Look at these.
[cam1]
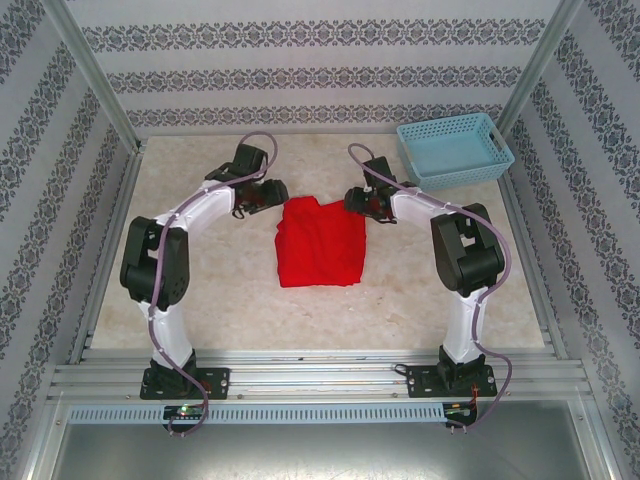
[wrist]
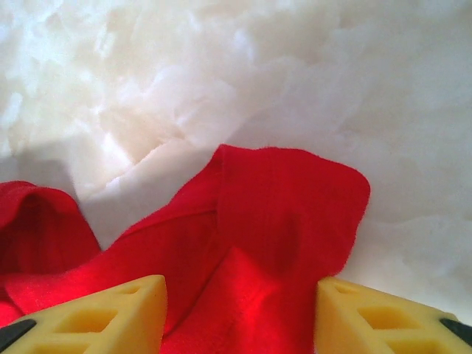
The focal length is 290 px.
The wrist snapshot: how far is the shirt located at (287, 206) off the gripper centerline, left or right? right: 1.6 cm
